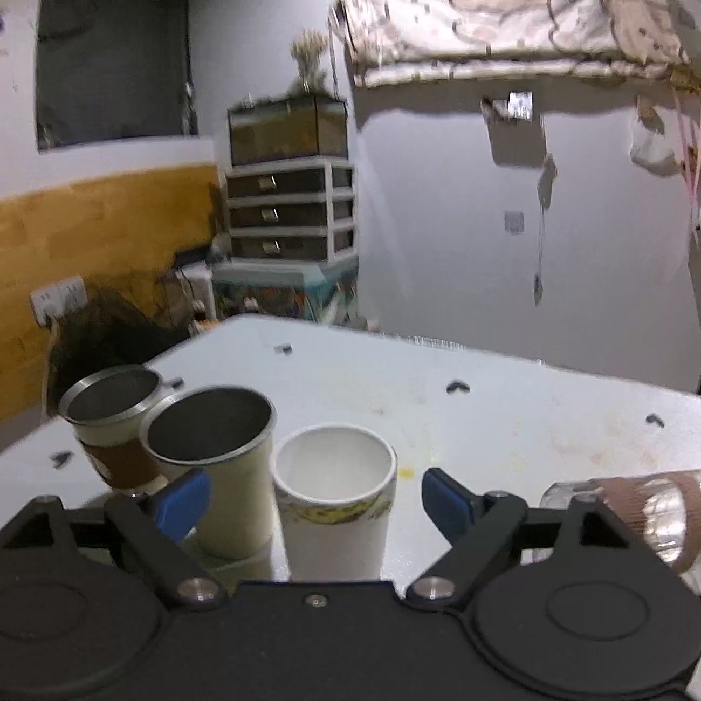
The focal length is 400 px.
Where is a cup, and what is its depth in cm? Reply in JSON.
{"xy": [332, 473], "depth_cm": 23.5}
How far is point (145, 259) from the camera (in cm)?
118.2
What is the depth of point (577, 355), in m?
1.00
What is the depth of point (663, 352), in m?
0.84
